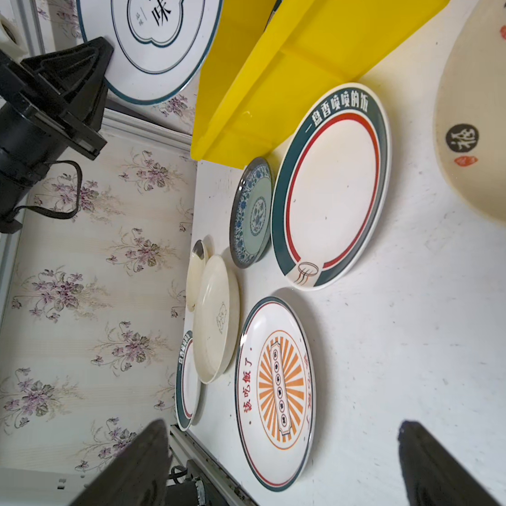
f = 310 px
### Give me the side offset to the green-rimmed plate located at x=331, y=188, measured from the fingertips. (in centimeters) No need to be exact. Return JSON. Count right as positive.
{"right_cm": 5}

### What translation, sideways and vertical only, points the jaws at the yellow plastic bin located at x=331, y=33? (in centimeters) No need to be exact. Return JSON. Count right and up as positive.
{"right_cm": 4, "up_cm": 13}

### How far are the fingers' ends from the white plate located at x=273, y=367? (in centimeters) No need to be exact. Return JSON.
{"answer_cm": 27}

### Range to the green-rimmed plate located at x=331, y=188? (in centimeters) No need to be exact. Return JSON.
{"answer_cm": 30}

### What advance is still needed to bring the fingertips level with the yellow plastic bin? (in centimeters) No need to be exact. Return JSON.
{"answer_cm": 22}

